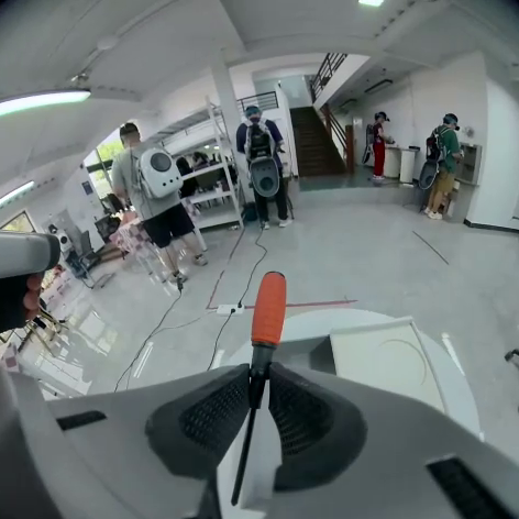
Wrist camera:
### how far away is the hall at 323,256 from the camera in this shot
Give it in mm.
1551

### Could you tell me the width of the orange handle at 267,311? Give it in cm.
2

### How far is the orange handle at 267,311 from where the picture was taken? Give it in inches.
5

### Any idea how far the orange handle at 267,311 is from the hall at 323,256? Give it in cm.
157

